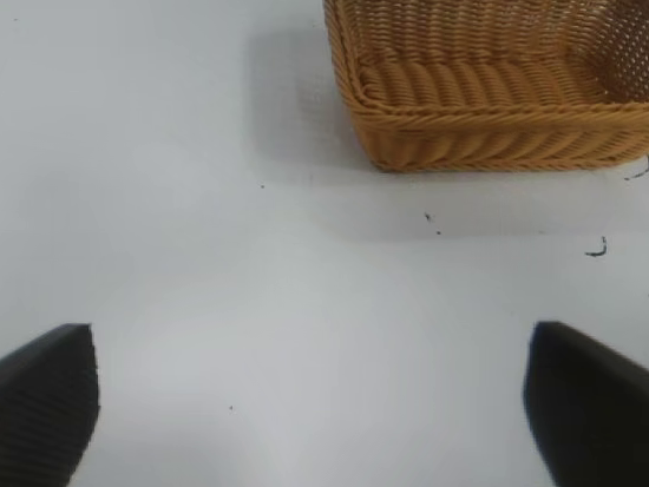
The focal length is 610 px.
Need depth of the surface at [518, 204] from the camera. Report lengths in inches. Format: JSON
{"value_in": 15.7}

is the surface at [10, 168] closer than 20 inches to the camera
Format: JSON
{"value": true}

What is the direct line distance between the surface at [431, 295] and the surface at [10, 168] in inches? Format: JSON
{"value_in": 10.8}

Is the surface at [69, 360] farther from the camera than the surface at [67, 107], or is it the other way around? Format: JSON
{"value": "surface at [67, 107]"}

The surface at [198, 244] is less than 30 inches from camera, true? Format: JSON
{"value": true}

